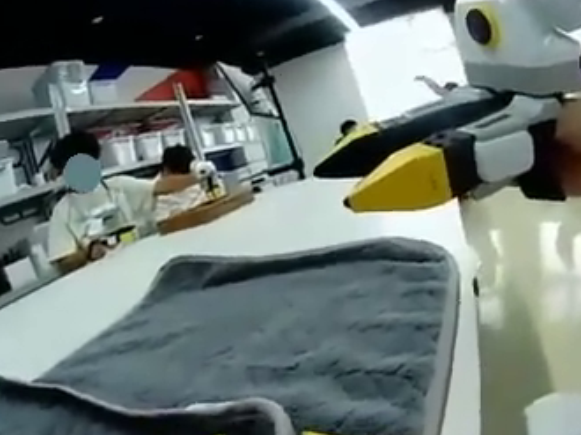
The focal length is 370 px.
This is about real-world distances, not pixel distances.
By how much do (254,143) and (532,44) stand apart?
4821 mm

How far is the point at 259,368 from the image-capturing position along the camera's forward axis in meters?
0.204

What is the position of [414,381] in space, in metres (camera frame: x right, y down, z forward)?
(0.059, 0.073, 0.154)

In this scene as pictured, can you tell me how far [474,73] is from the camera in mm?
210

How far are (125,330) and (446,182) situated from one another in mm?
321

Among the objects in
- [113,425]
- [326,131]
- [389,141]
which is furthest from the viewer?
[326,131]

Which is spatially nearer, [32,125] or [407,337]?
[407,337]

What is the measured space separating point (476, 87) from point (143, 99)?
427.5cm

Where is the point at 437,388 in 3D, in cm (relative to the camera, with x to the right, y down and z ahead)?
(6.8, 7.4, 14.6)

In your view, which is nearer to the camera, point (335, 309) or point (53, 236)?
point (335, 309)

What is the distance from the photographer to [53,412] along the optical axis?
180 mm

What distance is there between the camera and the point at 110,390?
0.215 m

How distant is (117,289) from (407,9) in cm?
563.1

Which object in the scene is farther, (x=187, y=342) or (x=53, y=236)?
(x=53, y=236)

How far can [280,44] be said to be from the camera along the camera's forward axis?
5135 mm

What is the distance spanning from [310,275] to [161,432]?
0.722 feet

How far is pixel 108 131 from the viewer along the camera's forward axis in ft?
10.558

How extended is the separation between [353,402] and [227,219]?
39.69 inches

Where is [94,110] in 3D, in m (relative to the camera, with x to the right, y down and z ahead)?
(-1.532, -0.912, 2.607)

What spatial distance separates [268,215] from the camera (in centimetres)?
90.1

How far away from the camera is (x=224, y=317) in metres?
0.301

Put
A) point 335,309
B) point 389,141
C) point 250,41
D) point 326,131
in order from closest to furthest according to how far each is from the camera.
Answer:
point 389,141 → point 335,309 → point 250,41 → point 326,131

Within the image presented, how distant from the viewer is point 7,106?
7.738ft
